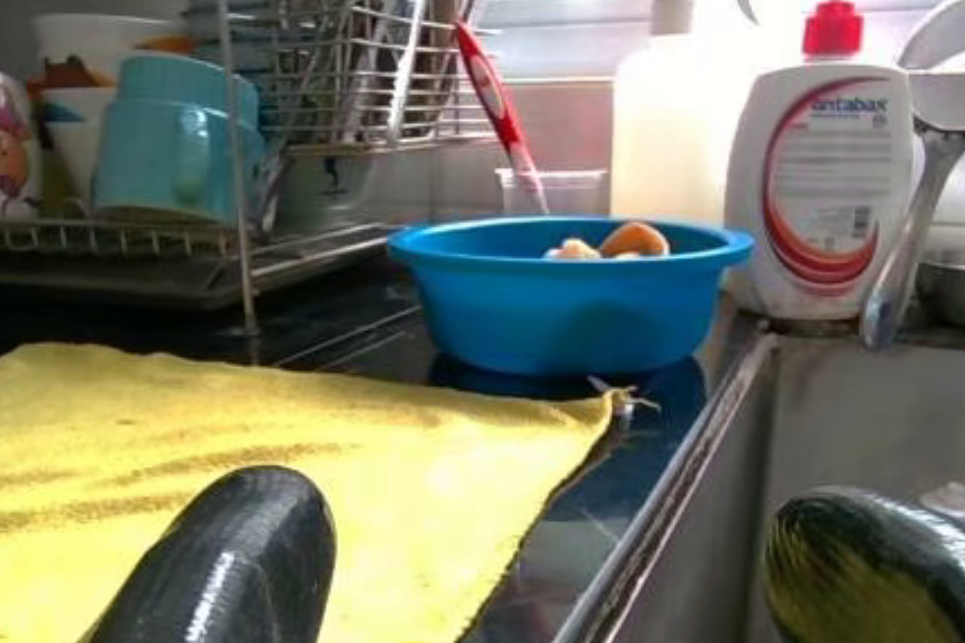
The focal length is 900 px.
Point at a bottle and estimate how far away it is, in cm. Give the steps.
Location: (822, 156)
Edge pixels: (742, 119), (912, 135)
Span in the image = √((912 - 742)² + (135 - 119)²) = 171 px
Real span ≈ 8.6 cm
Depth = focal length × real span / span in the image = 900 × 8.6 / 171 = 45.3 cm
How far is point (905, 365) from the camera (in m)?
0.481
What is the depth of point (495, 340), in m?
0.375
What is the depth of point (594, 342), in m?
0.366
